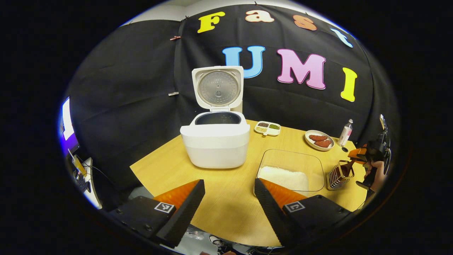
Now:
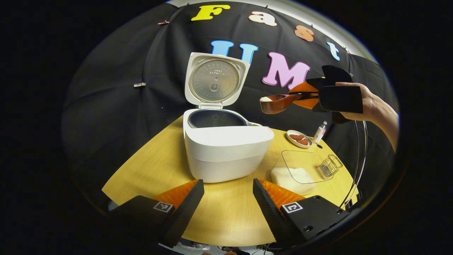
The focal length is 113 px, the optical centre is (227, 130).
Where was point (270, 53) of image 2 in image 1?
[278, 50]
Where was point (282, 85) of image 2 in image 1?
[299, 81]
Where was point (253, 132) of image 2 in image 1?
[224, 129]
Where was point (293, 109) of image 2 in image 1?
[315, 107]
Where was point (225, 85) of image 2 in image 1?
[228, 90]
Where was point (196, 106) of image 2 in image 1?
[209, 110]
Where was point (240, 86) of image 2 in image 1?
[241, 89]
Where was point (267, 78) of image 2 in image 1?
[282, 77]
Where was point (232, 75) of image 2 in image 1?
[231, 81]
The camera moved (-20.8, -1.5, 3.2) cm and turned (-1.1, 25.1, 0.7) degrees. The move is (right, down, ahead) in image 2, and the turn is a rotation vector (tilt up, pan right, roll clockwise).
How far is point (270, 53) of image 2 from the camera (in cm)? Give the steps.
In image 1: (278, 50)
Lens distortion: too large to triangulate
Depth ≈ 57.3 cm
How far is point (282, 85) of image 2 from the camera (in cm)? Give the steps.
In image 1: (299, 81)
Lens distortion: too large to triangulate
Depth ≈ 68.1 cm
